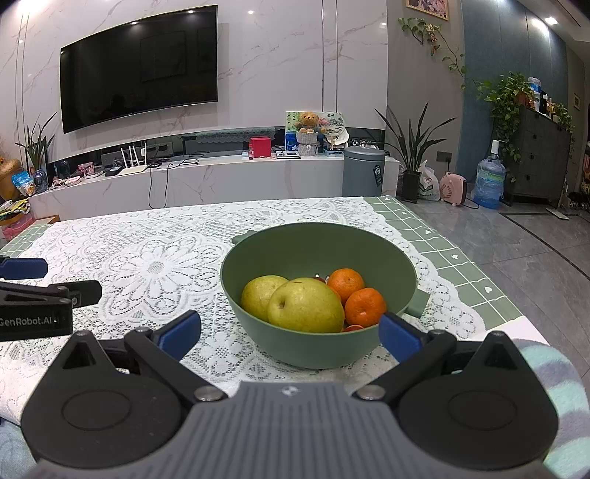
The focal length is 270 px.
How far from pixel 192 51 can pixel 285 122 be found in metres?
0.804

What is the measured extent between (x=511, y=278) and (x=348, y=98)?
152.8 centimetres

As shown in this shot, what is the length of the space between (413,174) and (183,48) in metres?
1.772

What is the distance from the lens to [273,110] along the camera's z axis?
1686mm

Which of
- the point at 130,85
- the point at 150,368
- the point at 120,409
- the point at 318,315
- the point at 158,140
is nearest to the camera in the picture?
the point at 120,409

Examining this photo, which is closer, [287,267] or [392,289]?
[392,289]

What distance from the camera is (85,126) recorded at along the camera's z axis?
55.25 inches

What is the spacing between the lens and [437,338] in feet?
0.266

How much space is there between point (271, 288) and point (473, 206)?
223.0 cm

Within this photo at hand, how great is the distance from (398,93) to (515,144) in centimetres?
123.9

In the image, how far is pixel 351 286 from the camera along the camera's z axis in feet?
1.030

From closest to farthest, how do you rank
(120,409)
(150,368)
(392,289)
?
(120,409)
(150,368)
(392,289)

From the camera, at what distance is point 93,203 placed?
1.511 meters

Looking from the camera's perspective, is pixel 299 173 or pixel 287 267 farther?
pixel 299 173

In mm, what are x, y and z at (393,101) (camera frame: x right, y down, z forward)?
(752, -1075, 1729)

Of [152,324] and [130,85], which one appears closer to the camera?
[152,324]

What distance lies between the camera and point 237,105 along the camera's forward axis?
1.630m

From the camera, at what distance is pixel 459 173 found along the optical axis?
2069 millimetres

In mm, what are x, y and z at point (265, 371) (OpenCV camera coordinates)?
(-25, 120, 251)

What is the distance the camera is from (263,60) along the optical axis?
1.505 m

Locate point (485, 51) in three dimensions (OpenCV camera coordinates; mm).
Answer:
(1731, -1750, 1507)

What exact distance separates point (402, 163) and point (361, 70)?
757 mm

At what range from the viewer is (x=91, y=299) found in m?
0.161
